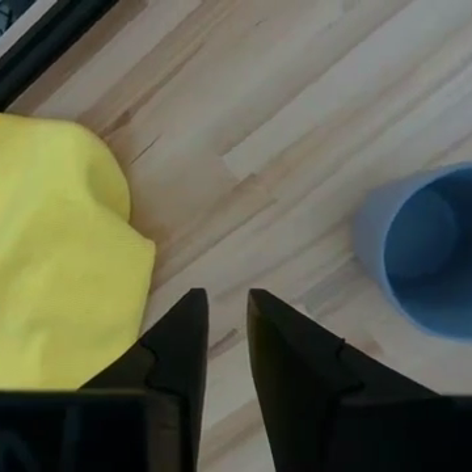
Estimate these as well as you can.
Judged from the camera's view, is the sentence 'the cyan mug is not on the gripper's right' false or true? false
Would moving the gripper right in the camera's view bring it closer to the cyan mug? yes
